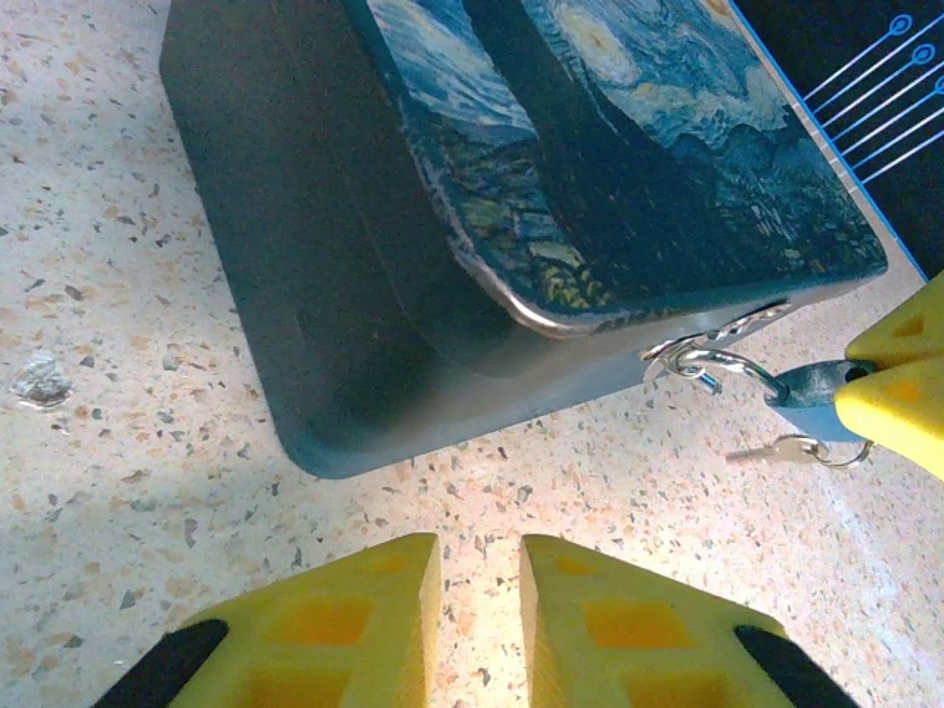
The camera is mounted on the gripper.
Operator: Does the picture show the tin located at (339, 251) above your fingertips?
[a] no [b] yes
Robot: b
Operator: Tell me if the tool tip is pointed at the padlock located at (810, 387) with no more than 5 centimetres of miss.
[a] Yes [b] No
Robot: b
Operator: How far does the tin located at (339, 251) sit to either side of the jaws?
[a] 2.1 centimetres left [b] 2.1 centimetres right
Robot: a
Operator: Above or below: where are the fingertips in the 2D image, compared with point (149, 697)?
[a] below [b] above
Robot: b
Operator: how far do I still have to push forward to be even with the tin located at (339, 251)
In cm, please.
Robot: 1.6 centimetres.
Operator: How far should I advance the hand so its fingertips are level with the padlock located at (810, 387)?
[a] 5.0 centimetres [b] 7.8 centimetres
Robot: a
